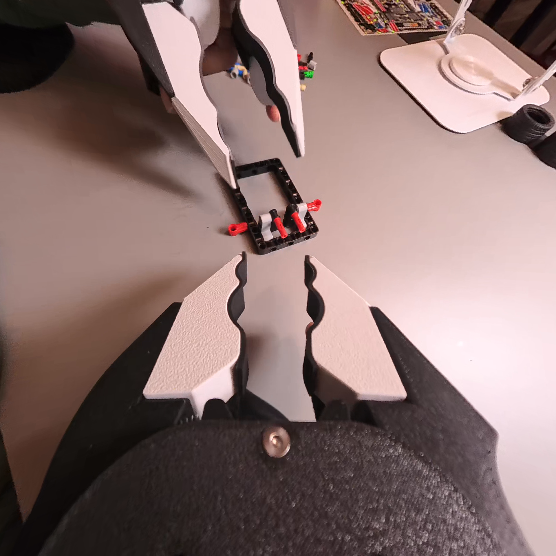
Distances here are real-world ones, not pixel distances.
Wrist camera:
**Question:** Between the spot at pixel (153, 281) and the spot at pixel (548, 170), how far is it?
**Answer:** approximately 0.456 metres

**Question:** The spot at pixel (153, 281) — depth?
**Answer:** approximately 0.175 metres

**Question:** What distance separates the spot at pixel (278, 35) from the camera?
**Answer:** approximately 0.150 metres

